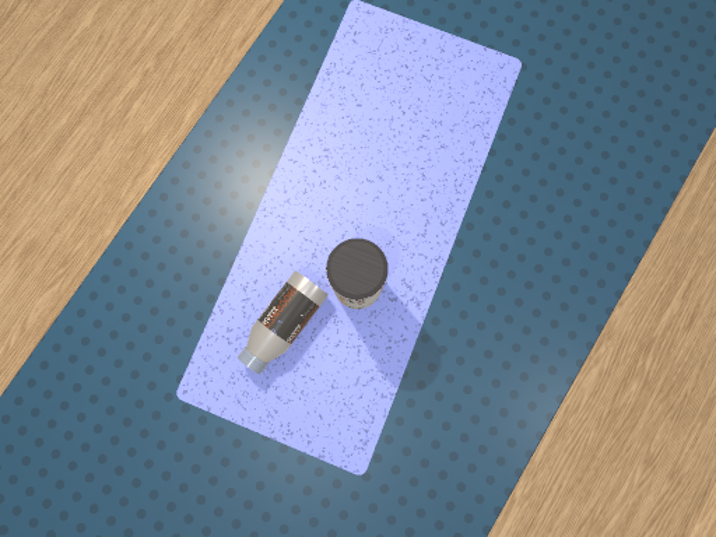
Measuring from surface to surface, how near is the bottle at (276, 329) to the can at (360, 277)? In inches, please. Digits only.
0.3

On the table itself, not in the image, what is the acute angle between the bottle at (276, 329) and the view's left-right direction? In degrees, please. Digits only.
53

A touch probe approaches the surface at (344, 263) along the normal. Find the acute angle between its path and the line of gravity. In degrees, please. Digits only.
0

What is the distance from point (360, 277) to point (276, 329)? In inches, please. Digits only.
5.1

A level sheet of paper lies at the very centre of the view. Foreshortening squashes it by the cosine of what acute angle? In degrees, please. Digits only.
8

